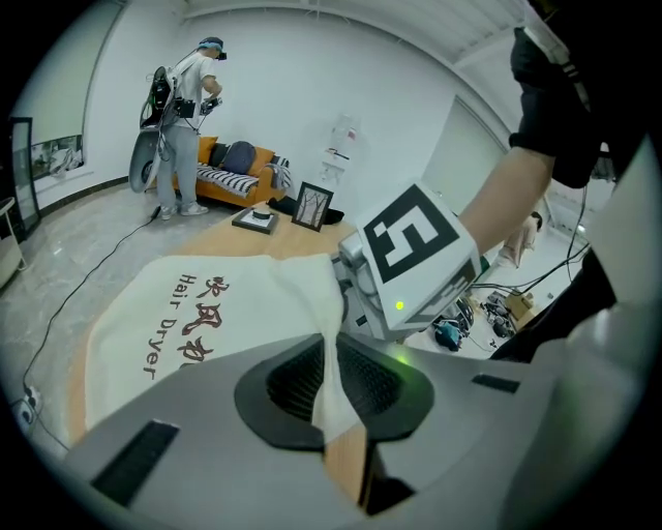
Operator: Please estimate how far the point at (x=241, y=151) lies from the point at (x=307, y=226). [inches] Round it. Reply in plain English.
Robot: The point at (x=307, y=226) lies at a distance from the point at (x=241, y=151) of about 53 inches.
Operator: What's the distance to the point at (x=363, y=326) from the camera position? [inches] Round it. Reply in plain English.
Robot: Along the camera's viewing axis, the point at (x=363, y=326) is 5 inches out.
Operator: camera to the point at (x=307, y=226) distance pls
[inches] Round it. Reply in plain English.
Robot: The point at (x=307, y=226) lies at roughly 21 inches from the camera.
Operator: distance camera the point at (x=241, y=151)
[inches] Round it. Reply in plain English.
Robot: Seen from the camera, the point at (x=241, y=151) lies at a depth of 47 inches.
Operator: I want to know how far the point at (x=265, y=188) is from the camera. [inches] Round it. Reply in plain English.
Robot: The estimated depth of the point at (x=265, y=188) from the camera is 45 inches.
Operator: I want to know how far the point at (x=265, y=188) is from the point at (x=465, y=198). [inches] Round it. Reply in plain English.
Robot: Between the point at (x=265, y=188) and the point at (x=465, y=198), the distance is 106 inches.
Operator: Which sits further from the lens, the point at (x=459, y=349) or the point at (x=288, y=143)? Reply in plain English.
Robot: Between the point at (x=459, y=349) and the point at (x=288, y=143), the one that lies farther from the camera is the point at (x=288, y=143).
